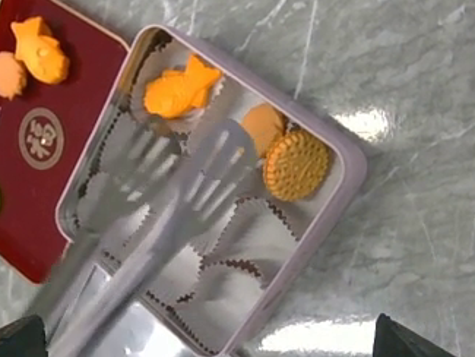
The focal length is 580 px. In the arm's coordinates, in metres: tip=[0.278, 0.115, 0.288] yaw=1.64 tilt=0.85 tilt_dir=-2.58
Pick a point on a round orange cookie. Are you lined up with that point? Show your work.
Round orange cookie: pixel (297, 157)
Going straight down, the gripper lands at: (419, 232)
Offset right in the image ≈ -0.073 m
Offset up in the image ≈ 0.050 m
Image right, in the arm's axes = (cos(yaw), sin(yaw)) = (cos(1.64), sin(1.64)) = (-0.069, 0.998)
Image up, in the arm's axes = (-sin(yaw), cos(yaw)) = (-0.998, -0.069)
Move = offset right × image right + offset up × image up = -0.073 × (-0.069, 0.998) + 0.050 × (-0.998, -0.069) = (-0.045, -0.076) m
Goal = tip + move = (0.278, 0.115) + (-0.045, -0.076) = (0.233, 0.039) m
Distance to move = √((-0.045)² + (-0.076)²) = 0.088 m
Lined up (within 0.02 m)? 0.088 ≥ 0.02, so no
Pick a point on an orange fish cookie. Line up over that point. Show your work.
Orange fish cookie: pixel (180, 91)
Going straight down, the gripper lands at: (419, 232)
Offset right in the image ≈ -0.172 m
Offset up in the image ≈ 0.101 m
Image right, in the arm's axes = (cos(yaw), sin(yaw)) = (cos(1.64), sin(1.64)) = (-0.069, 0.998)
Image up, in the arm's axes = (-sin(yaw), cos(yaw)) = (-0.998, -0.069)
Move = offset right × image right + offset up × image up = -0.172 × (-0.069, 0.998) + 0.101 × (-0.998, -0.069) = (-0.089, -0.179) m
Goal = tip + move = (0.278, 0.115) + (-0.089, -0.179) = (0.189, -0.064) m
Distance to move = √((-0.089)² + (-0.179)²) = 0.200 m
Lined up already (within 0.02 m)? 0.200 ≥ 0.02, so no
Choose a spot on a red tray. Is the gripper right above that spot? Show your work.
Red tray: pixel (31, 176)
Going straight down, the gripper lands at: (419, 232)
Offset right in the image ≈ -0.354 m
Offset up in the image ≈ 0.038 m
Image right, in the arm's axes = (cos(yaw), sin(yaw)) = (cos(1.64), sin(1.64)) = (-0.069, 0.998)
Image up, in the arm's axes = (-sin(yaw), cos(yaw)) = (-0.998, -0.069)
Move = offset right × image right + offset up × image up = -0.354 × (-0.069, 0.998) + 0.038 × (-0.998, -0.069) = (-0.013, -0.356) m
Goal = tip + move = (0.278, 0.115) + (-0.013, -0.356) = (0.265, -0.241) m
Distance to move = √((-0.013)² + (-0.356)²) = 0.356 m
Lined up (within 0.02 m)? 0.356 ≥ 0.02, so no
